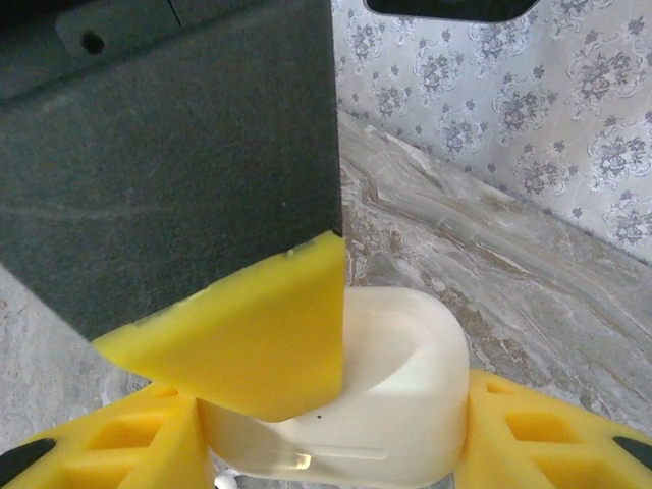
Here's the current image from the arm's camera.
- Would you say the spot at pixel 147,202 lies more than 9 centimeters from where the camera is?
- No
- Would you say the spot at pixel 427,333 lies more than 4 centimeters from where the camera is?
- Yes
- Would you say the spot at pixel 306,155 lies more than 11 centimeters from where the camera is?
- No
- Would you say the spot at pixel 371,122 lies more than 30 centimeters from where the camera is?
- Yes
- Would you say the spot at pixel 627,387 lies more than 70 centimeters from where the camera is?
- No
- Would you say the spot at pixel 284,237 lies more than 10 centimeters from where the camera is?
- No
